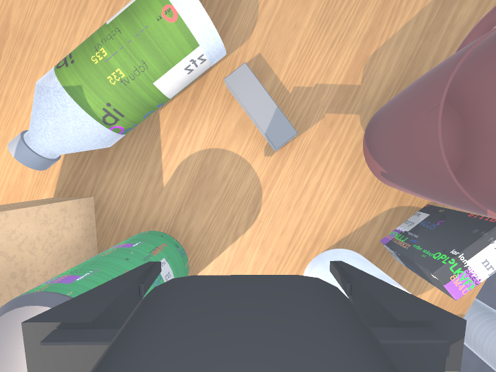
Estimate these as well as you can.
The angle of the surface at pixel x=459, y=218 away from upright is 0°.
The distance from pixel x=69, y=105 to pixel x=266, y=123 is 13.6 centimetres.
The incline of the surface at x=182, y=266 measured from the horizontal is 90°.
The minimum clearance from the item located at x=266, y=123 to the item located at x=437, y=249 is 11.8 centimetres.
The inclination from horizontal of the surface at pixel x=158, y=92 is 72°.
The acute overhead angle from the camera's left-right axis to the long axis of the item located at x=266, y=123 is 53°.
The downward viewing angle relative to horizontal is 85°.
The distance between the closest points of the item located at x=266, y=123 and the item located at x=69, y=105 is 1.3 centimetres.
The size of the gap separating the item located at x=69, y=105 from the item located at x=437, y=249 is 20.0 centimetres.
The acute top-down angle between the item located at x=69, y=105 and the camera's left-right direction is 36°.
